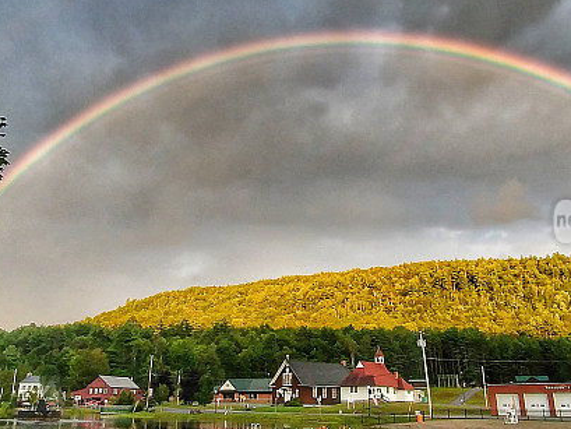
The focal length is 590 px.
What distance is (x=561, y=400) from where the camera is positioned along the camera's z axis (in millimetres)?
59426

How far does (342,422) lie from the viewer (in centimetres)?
5944

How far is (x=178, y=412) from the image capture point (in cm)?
7847

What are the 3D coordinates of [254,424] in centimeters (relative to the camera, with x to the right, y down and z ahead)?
(-311, 2172, 6049)

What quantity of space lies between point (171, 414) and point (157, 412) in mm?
2801

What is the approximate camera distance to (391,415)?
222 ft

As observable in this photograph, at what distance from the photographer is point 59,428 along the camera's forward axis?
195 ft

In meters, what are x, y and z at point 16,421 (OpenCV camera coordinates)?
(-34.29, 26.42, 75.58)

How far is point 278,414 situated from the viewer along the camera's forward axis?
71169 mm

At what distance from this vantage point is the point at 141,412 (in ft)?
264

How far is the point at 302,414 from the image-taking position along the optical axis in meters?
70.7

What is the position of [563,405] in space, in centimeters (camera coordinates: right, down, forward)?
(2867, 1973, 5914)

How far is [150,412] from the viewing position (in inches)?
3127
